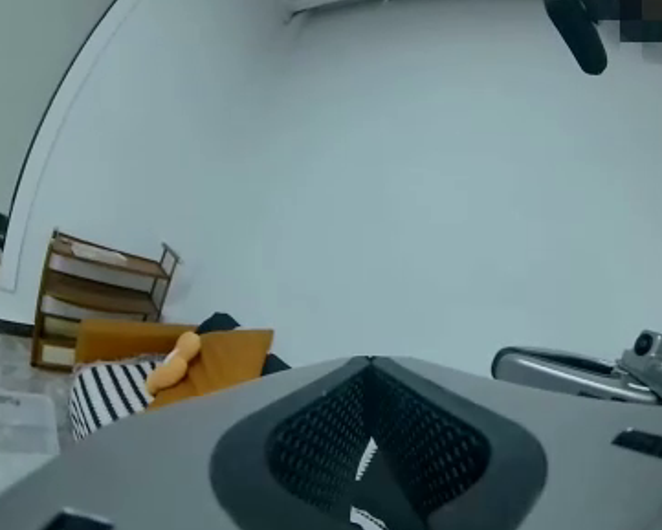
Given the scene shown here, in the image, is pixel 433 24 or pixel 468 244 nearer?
pixel 468 244

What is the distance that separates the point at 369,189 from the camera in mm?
1140

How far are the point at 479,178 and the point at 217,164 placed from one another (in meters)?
1.641

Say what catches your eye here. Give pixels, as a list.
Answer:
- wooden shelf (103, 292)

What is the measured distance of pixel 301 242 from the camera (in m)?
1.285

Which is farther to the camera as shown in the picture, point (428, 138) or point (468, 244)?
point (428, 138)

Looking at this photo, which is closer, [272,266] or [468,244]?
[468,244]

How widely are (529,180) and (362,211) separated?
2.185ft

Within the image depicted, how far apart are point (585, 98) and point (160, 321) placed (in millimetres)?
2417

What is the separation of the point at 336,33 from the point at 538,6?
122.6 centimetres

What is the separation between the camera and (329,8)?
1554 millimetres

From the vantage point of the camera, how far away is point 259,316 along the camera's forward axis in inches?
53.36

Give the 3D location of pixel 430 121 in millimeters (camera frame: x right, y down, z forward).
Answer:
(412, -605, 1033)

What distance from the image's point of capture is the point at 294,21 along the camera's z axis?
5.443ft

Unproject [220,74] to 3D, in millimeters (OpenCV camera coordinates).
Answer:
(-763, -1212, 1543)

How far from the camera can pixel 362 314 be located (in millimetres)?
1083

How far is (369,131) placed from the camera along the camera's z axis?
1186mm

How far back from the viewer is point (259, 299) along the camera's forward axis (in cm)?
137.2
